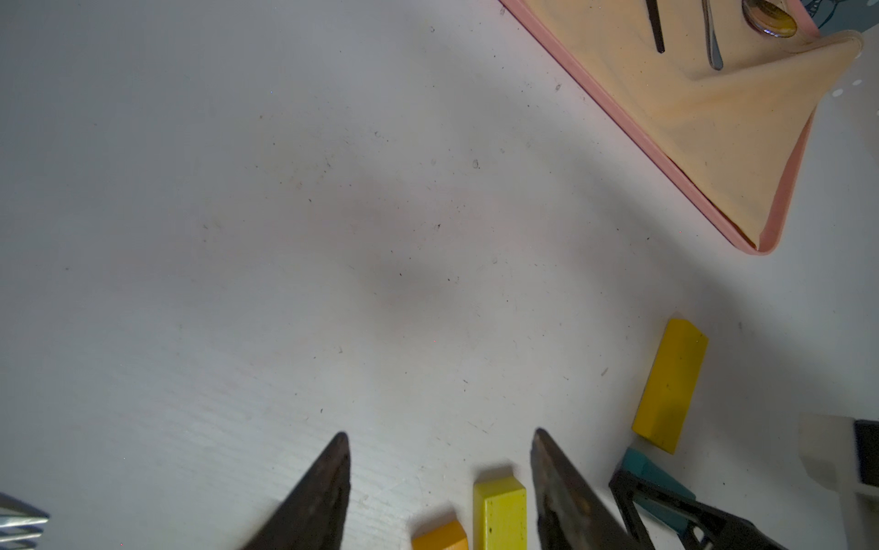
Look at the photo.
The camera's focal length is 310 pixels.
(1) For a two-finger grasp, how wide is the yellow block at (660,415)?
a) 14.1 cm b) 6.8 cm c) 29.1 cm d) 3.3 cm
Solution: d)
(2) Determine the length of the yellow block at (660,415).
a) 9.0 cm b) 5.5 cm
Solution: a)
